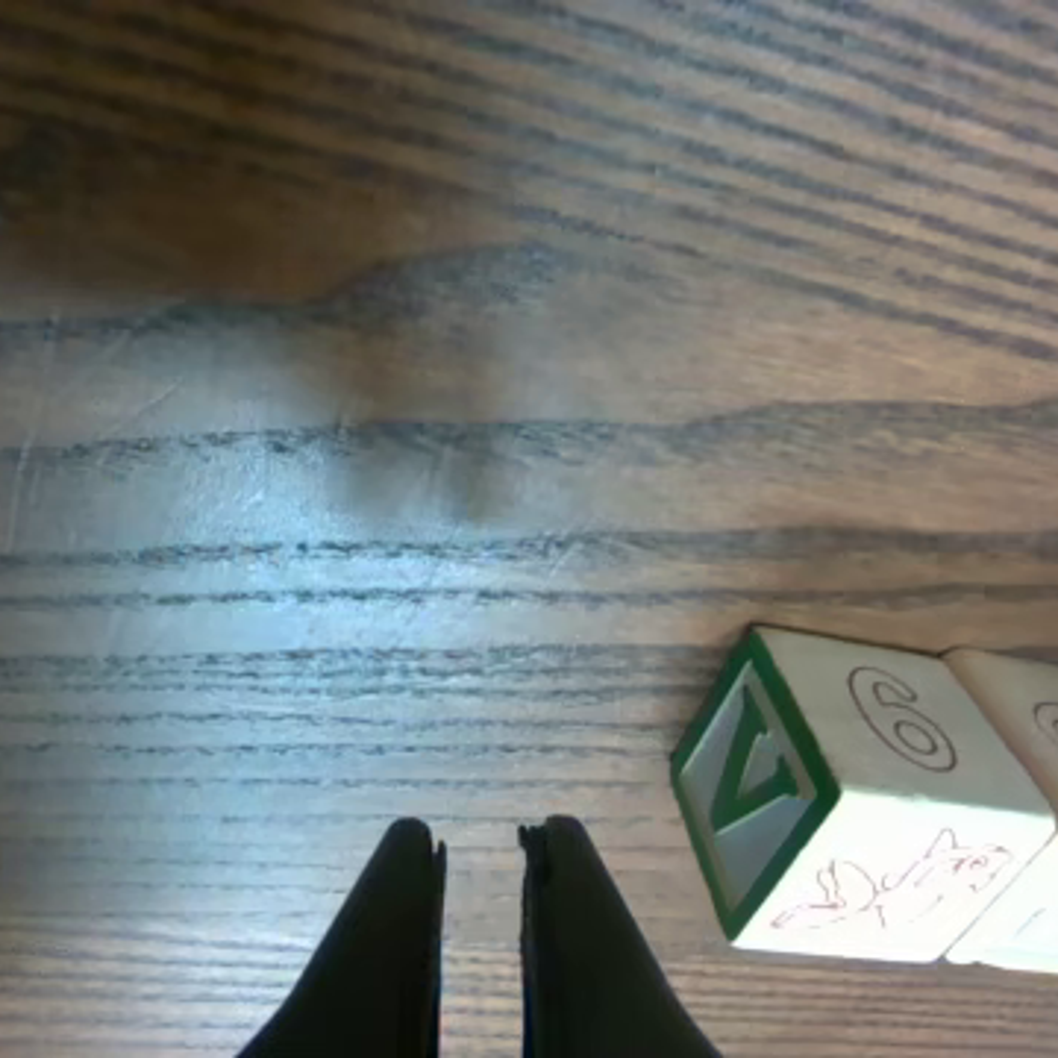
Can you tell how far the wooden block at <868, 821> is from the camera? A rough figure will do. 10 cm
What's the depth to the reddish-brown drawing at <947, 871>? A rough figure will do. 11 cm
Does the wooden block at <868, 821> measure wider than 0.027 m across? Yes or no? yes
